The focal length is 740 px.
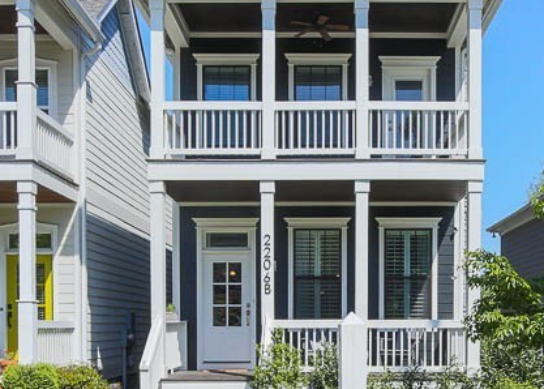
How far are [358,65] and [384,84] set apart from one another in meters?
2.53

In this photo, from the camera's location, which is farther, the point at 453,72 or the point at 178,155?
the point at 453,72

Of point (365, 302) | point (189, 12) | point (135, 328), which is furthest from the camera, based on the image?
point (135, 328)

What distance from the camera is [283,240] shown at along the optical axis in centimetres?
1460

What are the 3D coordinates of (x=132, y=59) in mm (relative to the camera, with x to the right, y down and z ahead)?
(-3702, -3514, 20146)

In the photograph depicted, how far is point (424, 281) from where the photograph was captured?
561 inches

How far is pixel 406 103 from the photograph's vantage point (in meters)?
12.2

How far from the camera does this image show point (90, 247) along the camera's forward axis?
1578 centimetres

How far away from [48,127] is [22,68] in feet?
4.25

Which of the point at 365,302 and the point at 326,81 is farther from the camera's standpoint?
the point at 326,81

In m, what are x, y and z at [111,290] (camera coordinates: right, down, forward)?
(-3.77, 2.27, 17.13)

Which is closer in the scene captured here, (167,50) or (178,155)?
(178,155)

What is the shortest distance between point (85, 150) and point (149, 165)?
404 cm

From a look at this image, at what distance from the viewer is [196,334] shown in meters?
14.3

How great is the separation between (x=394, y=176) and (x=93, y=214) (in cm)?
714

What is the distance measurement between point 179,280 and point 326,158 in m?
3.98

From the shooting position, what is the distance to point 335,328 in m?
12.1

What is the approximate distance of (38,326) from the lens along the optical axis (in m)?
12.9

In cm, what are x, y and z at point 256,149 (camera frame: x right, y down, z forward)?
(-26, -73, 1262)

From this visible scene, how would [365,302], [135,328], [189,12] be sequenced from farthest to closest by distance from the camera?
[135,328], [189,12], [365,302]

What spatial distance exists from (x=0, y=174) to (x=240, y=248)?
4.66 meters

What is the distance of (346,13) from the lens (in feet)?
46.5

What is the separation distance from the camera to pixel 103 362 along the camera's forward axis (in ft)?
52.9
